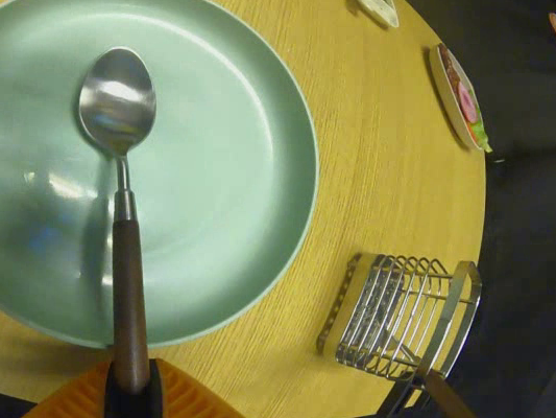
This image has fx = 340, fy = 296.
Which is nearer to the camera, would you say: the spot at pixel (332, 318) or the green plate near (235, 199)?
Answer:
I'd say the green plate near (235, 199).
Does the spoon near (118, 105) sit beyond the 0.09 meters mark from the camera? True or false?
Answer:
true
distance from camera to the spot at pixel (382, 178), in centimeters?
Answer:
That's 32.2 centimeters.
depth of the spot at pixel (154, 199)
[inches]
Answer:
Around 6.2 inches.
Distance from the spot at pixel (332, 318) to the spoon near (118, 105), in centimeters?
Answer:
The distance is about 22.9 centimeters.
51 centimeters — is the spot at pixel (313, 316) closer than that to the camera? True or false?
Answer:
true
